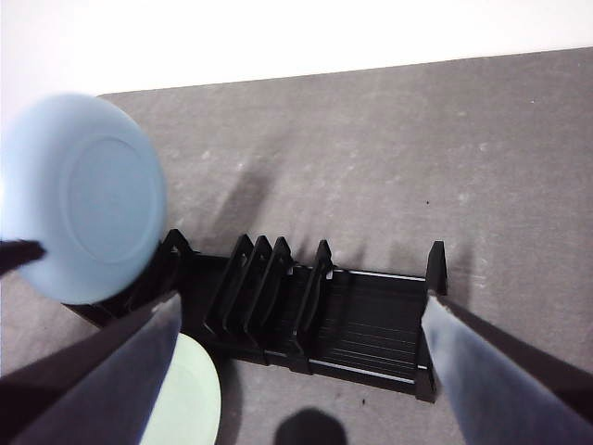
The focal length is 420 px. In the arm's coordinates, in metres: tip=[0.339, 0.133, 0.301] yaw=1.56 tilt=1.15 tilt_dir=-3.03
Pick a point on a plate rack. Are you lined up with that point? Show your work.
Plate rack: at (361, 324)
Spot straight below the gripper: below the image
Offset right in the image ≈ -0.010 m
Offset up in the image ≈ 0.146 m
Image right, in the arm's axes = (cos(yaw), sin(yaw)) = (cos(1.56), sin(1.56)) = (0.011, 1.000)
Image up, in the arm's axes = (-sin(yaw), cos(yaw)) = (-1.000, 0.011)
Move = offset right × image right + offset up × image up = -0.010 × (0.011, 1.000) + 0.146 × (-1.000, 0.011) = (-0.146, -0.008) m
New position = tip + move = (0.339, 0.133) + (-0.146, -0.008) = (0.193, 0.125) m
Length of the move = √((-0.146)² + (-0.008)²) = 0.146 m
Lined up (within 0.02 m)? 0.146 ≥ 0.02, so no
